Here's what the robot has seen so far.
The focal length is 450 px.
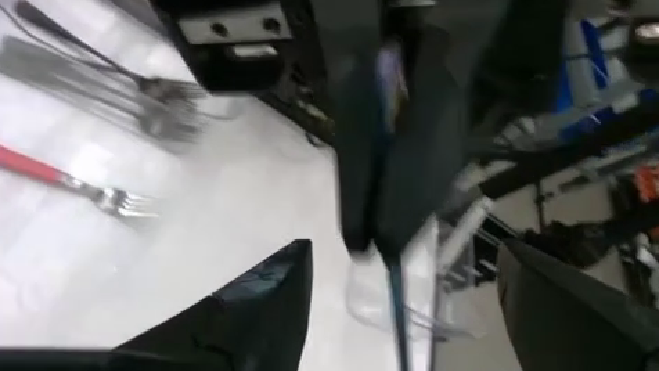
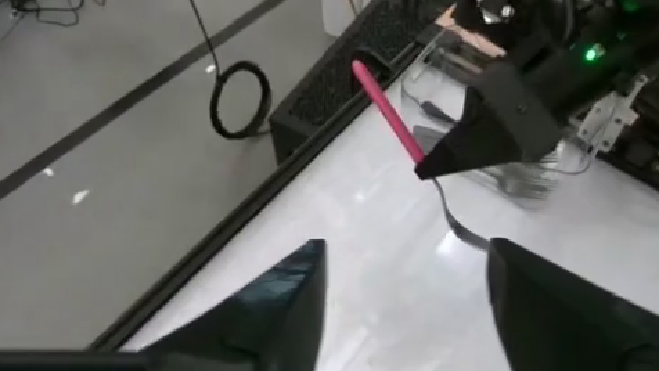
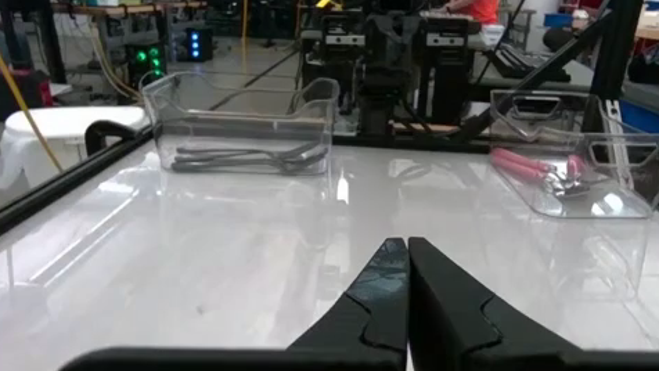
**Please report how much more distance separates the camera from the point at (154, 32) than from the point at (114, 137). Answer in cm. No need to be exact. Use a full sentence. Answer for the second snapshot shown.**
The depth gap between the point at (114, 137) and the farther point at (154, 32) is 33 cm.

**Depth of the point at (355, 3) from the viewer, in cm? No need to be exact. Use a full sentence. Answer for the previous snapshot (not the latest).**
In camera coordinates, the point at (355, 3) has a depth of 184 cm.

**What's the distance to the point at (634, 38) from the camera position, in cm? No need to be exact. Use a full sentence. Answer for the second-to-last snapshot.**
The point at (634, 38) appears at a camera distance of 24 cm.

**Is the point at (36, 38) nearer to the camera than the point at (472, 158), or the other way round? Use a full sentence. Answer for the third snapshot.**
Between the point at (472, 158) and the point at (36, 38), the one closer to the camera is the point at (472, 158).

